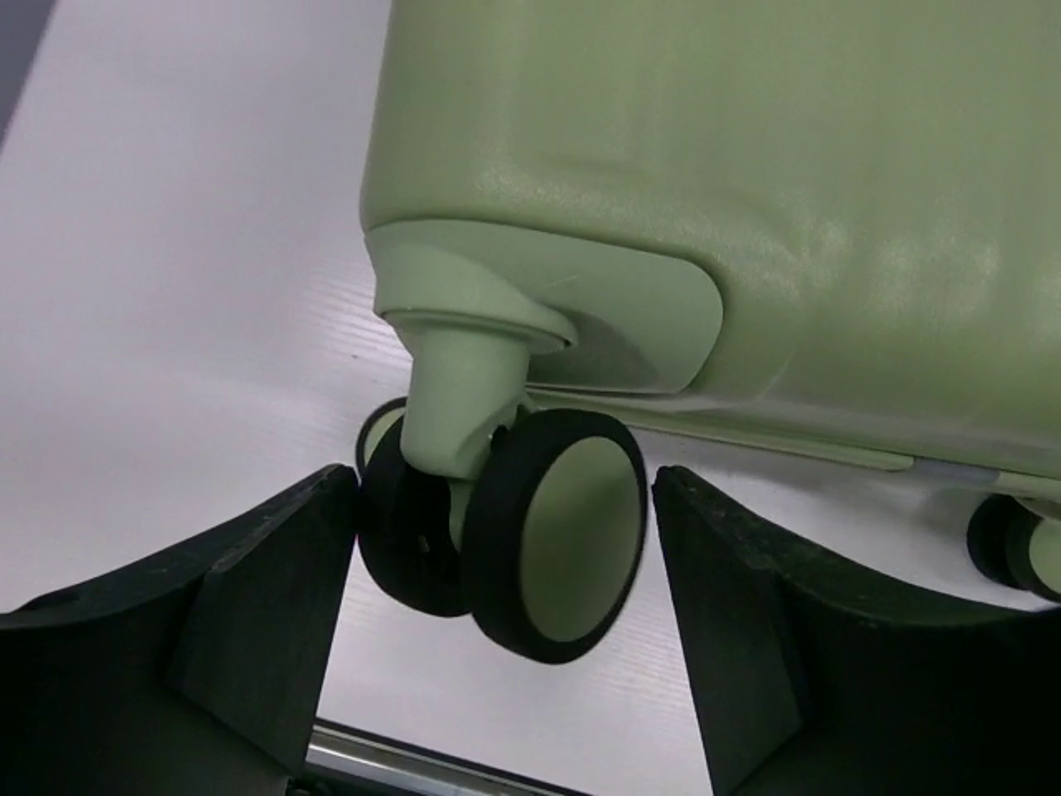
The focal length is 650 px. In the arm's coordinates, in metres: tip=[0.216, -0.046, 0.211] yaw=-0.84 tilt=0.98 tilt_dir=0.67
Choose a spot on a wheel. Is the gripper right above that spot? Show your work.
Wheel: pixel (557, 504)
Going straight down, the gripper lands at: (509, 477)
Offset right in the picture ≈ 0.007 m
Offset up in the picture ≈ -0.005 m
Picture right, in the arm's axes = (cos(yaw), sin(yaw)) = (cos(-0.84), sin(-0.84)) = (0.667, -0.745)
Picture up, in the arm's axes = (-sin(yaw), cos(yaw)) = (0.745, 0.667)
Move = offset right · picture right + offset up · picture up = 0.007 · (0.667, -0.745) + (-0.005) · (0.745, 0.667) = (0.001, -0.009) m
New position = tip + move = (0.216, -0.046) + (0.001, -0.009) = (0.217, -0.055) m
Length of the move = √(0.001² + (-0.009)²) = 0.009 m
Lined up (within 0.02 m)? 0.009 < 0.02, so yes
